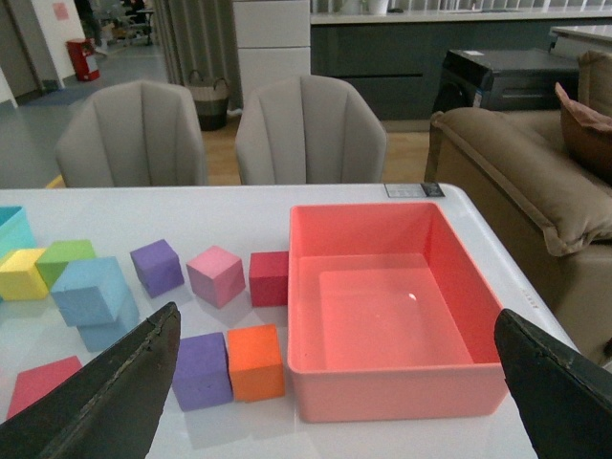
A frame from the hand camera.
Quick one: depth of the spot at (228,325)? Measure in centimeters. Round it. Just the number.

56

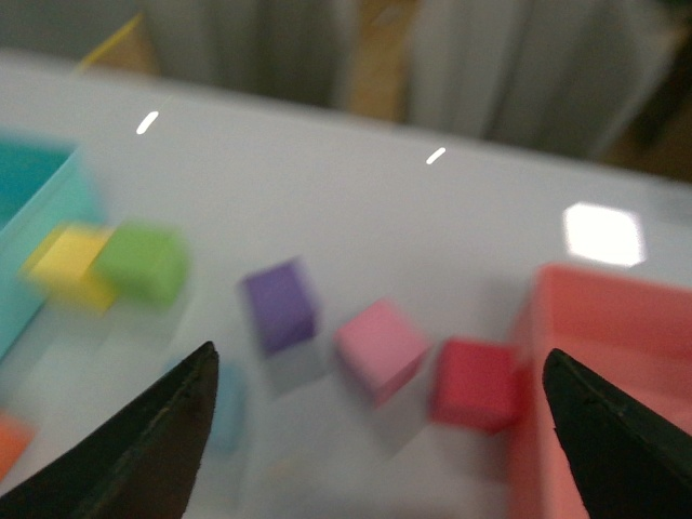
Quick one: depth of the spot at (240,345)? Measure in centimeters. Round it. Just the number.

42

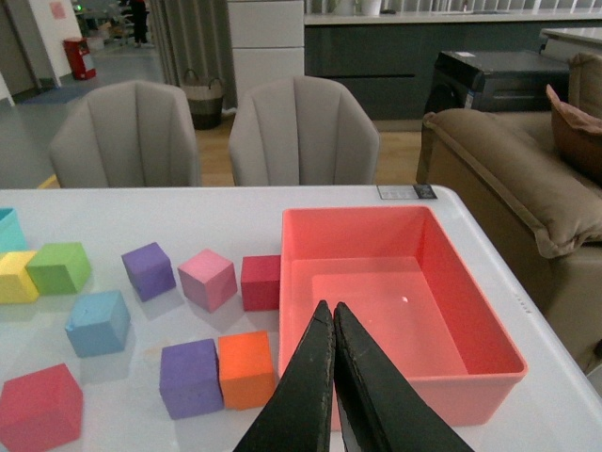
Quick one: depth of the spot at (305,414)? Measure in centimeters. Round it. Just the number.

6

